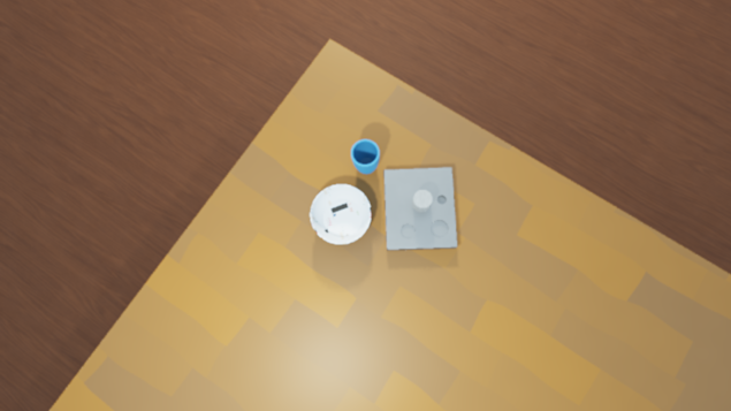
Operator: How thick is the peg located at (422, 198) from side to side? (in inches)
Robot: 1.2
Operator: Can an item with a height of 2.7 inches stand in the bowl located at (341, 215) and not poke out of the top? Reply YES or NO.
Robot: NO
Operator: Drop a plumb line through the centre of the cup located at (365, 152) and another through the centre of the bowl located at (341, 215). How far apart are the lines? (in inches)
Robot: 4.0
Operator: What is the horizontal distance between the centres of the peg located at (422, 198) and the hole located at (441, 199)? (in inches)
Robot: 1.4
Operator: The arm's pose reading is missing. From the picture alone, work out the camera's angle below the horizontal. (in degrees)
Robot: 76
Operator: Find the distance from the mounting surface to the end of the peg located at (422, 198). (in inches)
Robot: 1.2
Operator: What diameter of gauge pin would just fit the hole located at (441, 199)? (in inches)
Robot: 0.6
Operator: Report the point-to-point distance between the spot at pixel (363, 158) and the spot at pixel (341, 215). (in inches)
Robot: 4.3
